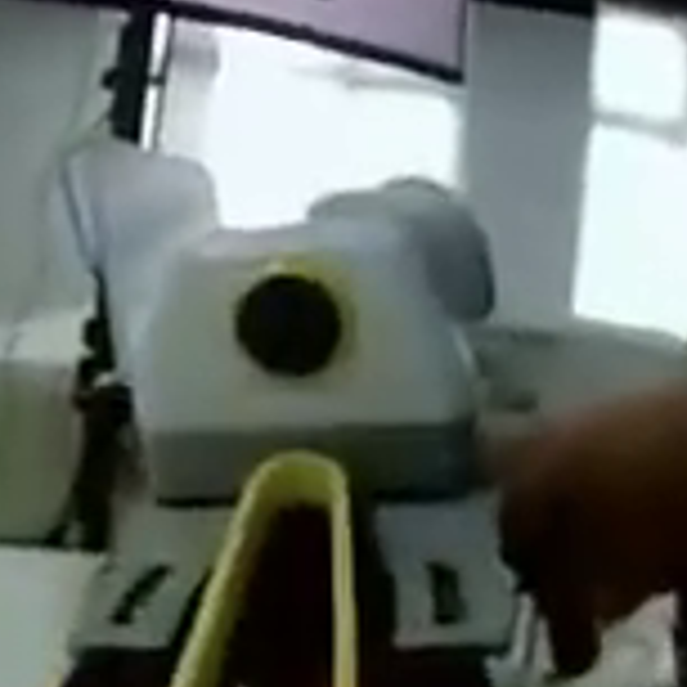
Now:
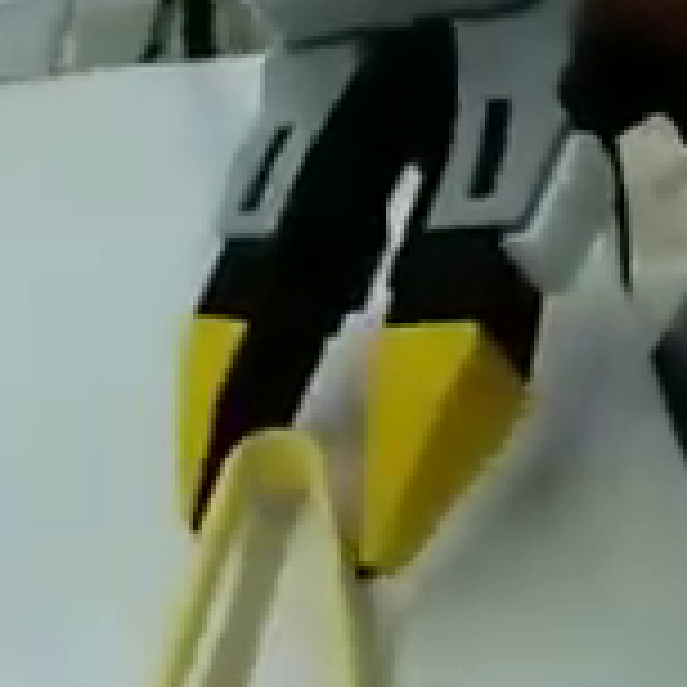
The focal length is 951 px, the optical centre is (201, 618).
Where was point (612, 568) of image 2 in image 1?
out of view
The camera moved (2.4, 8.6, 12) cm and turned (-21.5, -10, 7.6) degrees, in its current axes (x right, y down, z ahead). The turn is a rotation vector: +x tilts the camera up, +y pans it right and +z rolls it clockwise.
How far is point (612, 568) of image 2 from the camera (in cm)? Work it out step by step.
In image 1: out of view, so can't triangulate
Depth ≈ 18.8 cm
